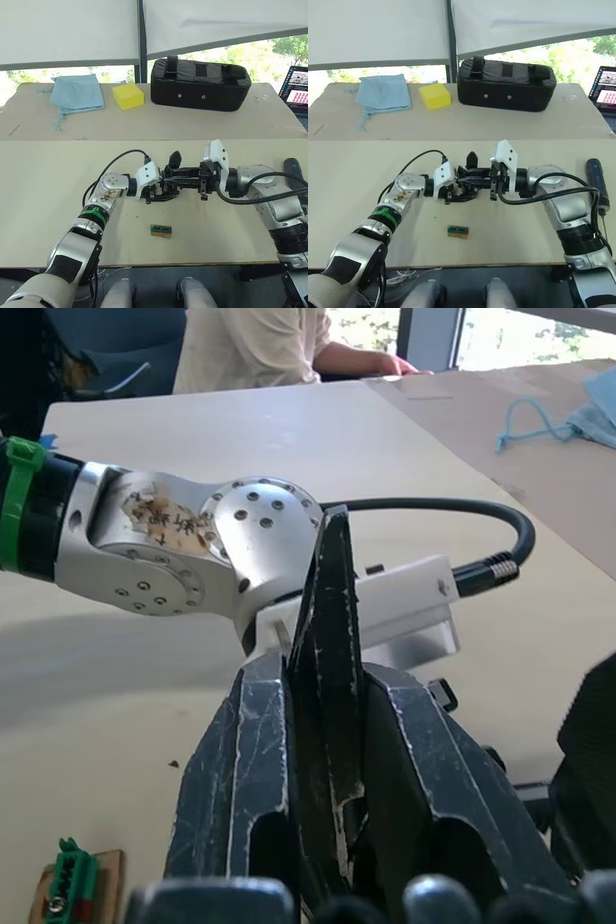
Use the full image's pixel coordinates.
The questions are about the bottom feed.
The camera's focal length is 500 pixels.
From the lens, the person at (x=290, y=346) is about 1.118 m away.
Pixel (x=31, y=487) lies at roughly 0.194 m from the camera.
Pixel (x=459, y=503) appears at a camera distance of 0.226 m.
